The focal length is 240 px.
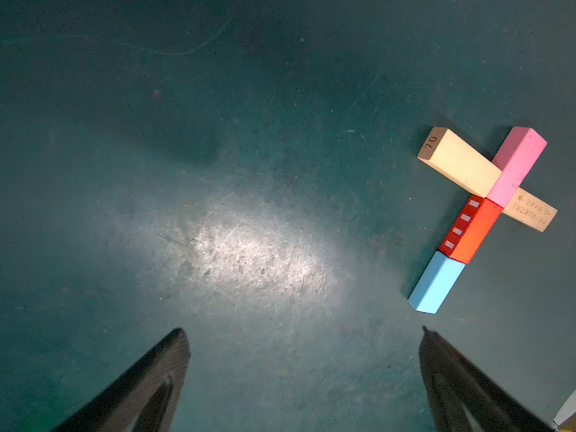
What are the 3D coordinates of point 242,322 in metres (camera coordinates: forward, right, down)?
(0.201, -0.036, 0.080)

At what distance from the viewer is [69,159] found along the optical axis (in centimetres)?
13.8

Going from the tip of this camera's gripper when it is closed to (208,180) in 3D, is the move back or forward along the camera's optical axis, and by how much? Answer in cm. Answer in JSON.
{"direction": "forward", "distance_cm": 5.9}

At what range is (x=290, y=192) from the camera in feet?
0.56

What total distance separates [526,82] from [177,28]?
9.77 inches

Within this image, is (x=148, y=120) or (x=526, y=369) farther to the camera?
(x=526, y=369)

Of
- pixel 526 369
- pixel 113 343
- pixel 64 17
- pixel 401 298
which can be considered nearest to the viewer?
pixel 64 17

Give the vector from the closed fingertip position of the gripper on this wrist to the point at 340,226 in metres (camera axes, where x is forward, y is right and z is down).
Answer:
(0.091, 0.035, -0.041)

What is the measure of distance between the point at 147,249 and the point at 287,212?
9.4 centimetres

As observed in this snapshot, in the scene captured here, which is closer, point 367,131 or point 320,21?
point 320,21

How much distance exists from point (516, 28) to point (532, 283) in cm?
26.4

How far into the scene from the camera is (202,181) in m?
0.15

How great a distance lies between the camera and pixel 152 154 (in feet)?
0.47

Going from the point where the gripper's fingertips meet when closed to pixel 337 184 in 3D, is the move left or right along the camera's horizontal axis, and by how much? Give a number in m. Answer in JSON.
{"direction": "right", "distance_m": 0.030}

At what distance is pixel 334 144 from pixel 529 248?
256 millimetres

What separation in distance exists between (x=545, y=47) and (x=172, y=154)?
27.7 centimetres

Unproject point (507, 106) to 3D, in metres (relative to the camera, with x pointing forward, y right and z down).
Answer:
(0.179, 0.175, -0.082)

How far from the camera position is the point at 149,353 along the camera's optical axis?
0.273 ft

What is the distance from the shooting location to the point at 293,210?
0.17 m

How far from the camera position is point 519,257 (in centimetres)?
24.7

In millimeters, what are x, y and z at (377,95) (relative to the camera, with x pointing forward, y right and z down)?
(157, 60, -76)

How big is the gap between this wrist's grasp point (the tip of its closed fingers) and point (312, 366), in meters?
0.17

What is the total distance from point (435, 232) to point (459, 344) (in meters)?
0.17

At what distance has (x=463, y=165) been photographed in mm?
175

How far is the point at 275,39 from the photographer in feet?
0.44

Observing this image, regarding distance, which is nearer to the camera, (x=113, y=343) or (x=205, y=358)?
(x=113, y=343)

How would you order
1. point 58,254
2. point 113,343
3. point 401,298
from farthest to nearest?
point 401,298 > point 113,343 > point 58,254
